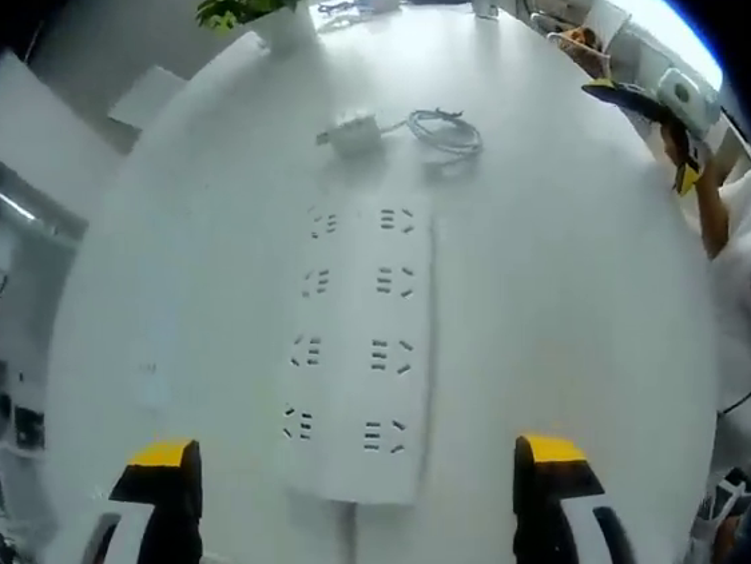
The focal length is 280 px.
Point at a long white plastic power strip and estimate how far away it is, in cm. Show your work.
Position in the image: (356, 352)
Opposite edges: (288, 334), (431, 347)
Span in pixels = sqrt((431 - 288)^2 + (347 - 334)^2) = 144 px
Actual span: about 8.9 cm
Depth = focal length * actual span / span in pixels = 280 * 8.9 / 144 = 17.3 cm
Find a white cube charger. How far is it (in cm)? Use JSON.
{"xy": [350, 128], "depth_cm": 22.4}
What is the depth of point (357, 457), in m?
0.14
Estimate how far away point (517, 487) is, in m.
0.07
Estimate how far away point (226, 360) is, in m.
0.22
